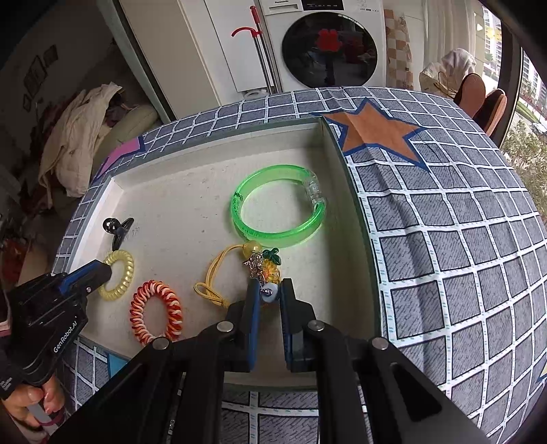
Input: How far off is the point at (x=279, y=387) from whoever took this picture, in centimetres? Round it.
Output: The camera is 8 centimeters from the point at (x=279, y=387).
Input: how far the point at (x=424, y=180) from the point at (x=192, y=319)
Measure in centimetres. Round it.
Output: 23 centimeters or so.
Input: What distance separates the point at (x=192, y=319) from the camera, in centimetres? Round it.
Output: That's 13 centimeters.
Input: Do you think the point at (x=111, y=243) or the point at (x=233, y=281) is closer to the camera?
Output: It looks like the point at (x=233, y=281) is nearer.
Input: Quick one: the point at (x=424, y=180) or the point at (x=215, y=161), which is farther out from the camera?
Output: The point at (x=215, y=161), it's more distant.
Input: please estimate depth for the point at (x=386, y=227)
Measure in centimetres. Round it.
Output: The camera is 14 centimeters from the point at (x=386, y=227).
